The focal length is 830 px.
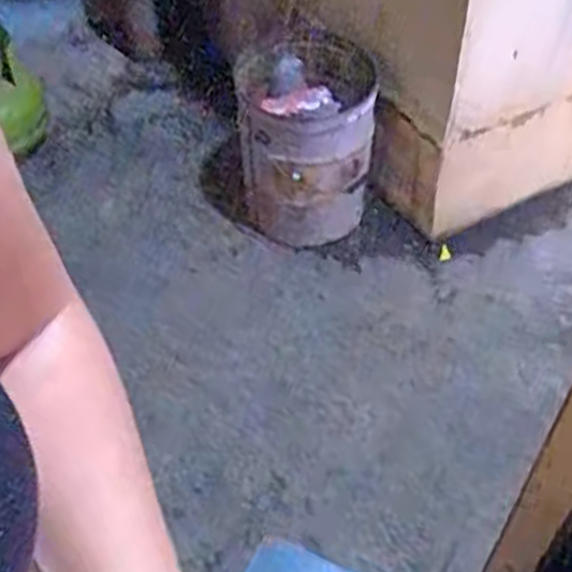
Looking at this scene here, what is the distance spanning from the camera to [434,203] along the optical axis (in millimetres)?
1556

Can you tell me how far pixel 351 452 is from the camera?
1463mm

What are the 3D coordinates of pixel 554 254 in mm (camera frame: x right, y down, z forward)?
(545, -63, 1673)

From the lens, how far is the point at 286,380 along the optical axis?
5.036 feet

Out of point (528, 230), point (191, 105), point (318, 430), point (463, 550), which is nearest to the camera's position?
point (463, 550)

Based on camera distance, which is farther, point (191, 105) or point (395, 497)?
point (191, 105)

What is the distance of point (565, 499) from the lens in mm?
704

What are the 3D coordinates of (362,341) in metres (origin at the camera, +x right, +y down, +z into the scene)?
(0.144, 0.105, 1.565)

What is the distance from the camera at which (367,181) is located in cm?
159.8

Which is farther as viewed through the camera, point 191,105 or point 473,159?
point 191,105

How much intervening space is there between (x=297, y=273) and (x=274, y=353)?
6.94 inches

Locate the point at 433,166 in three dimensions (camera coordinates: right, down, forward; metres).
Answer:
(0.273, -0.221, 1.524)

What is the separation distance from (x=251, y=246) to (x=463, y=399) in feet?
1.691

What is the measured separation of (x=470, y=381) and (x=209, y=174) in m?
0.759

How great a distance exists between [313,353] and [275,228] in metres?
0.268

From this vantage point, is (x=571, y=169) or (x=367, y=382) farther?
(x=571, y=169)

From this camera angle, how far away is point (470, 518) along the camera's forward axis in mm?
1378

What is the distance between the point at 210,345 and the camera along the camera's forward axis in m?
1.574

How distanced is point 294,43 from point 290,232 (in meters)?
0.367

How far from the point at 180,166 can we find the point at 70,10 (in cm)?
44.3

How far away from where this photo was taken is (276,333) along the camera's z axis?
158.2cm

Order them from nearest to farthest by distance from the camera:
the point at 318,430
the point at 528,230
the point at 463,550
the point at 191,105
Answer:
1. the point at 463,550
2. the point at 318,430
3. the point at 528,230
4. the point at 191,105

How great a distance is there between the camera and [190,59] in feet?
5.977
